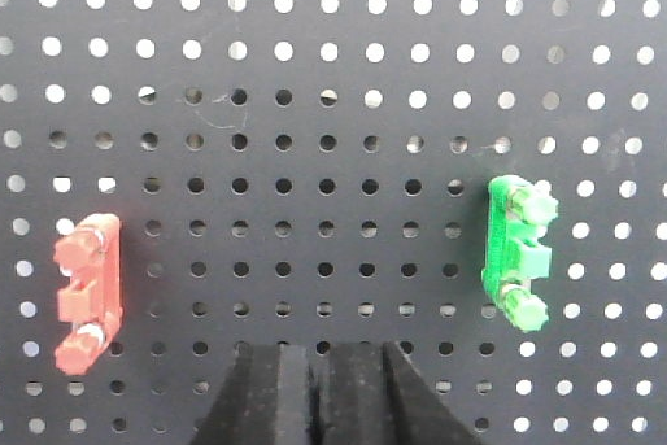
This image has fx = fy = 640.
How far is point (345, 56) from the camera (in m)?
0.231
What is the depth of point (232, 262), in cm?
24.5
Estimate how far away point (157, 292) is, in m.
0.246
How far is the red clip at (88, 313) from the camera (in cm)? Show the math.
True span ≈ 5.2 cm
Endpoints: (87, 217), (89, 369)
Apparent span = √((89 - 87)² + (369 - 217)²) = 152 px
Distance from the camera = focal length × true span / apparent span = 640 × 5.2 / 152 = 21.9 cm
